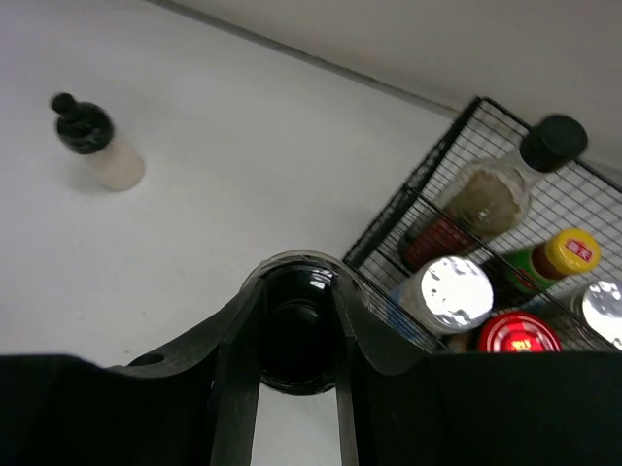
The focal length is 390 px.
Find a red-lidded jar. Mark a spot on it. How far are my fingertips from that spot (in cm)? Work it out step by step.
Where the fingertips would meet: at (299, 285), depth ≈ 14.9 cm
Red-lidded jar: at (515, 332), depth ≈ 29.9 cm
Forward = object depth - fingertip depth = 29.9 - 14.9 = 15.0 cm
Right of the fingertips ≈ 16.4 cm
Down from the fingertips ≈ 5.7 cm
Distance = sqrt(forward^2 + right^2 + down^2) = sqrt(15.0^2 + 16.4^2 + 5.7^2) = 22.9 cm
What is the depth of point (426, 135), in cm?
57.0
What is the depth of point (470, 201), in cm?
31.2
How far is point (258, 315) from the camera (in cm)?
11.6
